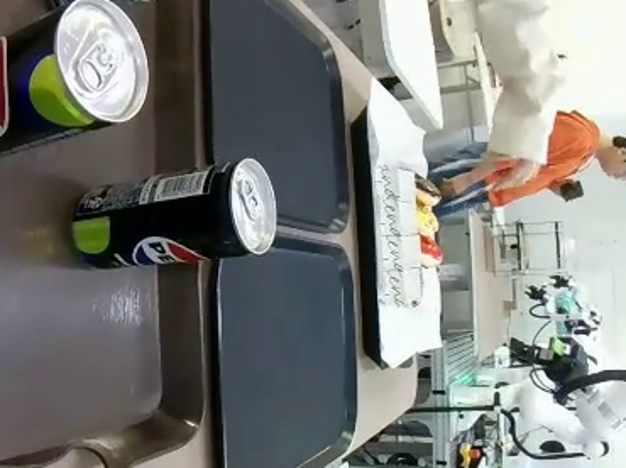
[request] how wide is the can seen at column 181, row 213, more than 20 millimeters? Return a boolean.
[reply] True
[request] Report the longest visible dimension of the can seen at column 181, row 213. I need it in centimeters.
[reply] 12.3 centimeters or so.
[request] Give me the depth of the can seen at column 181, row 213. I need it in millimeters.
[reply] It's roughly 315 millimeters from the lens.
